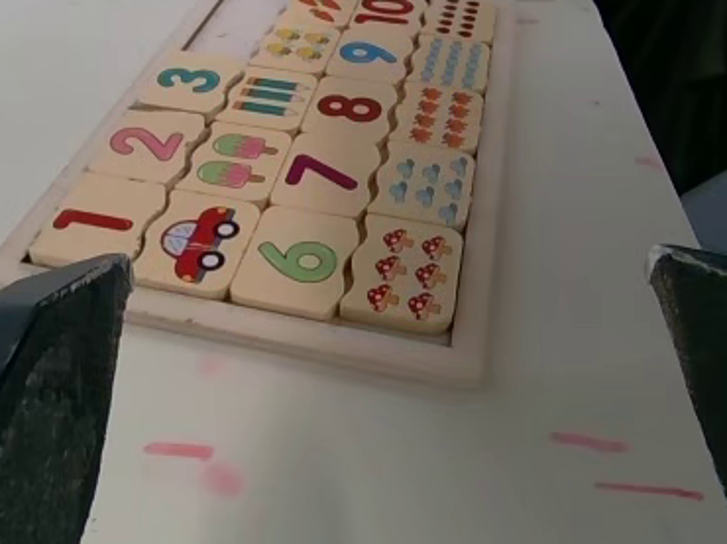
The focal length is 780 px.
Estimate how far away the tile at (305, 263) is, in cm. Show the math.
Physical size ≈ 2.7 cm
Edge pixels: (248, 252), (345, 271)
Size in pixels = √((345 - 248)² + (271 - 252)²) = 99 px
Distance = focal length · physical size / size in pixels = 780 · 2.7 / 99 = 21.3 cm
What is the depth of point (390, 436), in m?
0.173
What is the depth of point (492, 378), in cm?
18.5
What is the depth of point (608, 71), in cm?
29.7
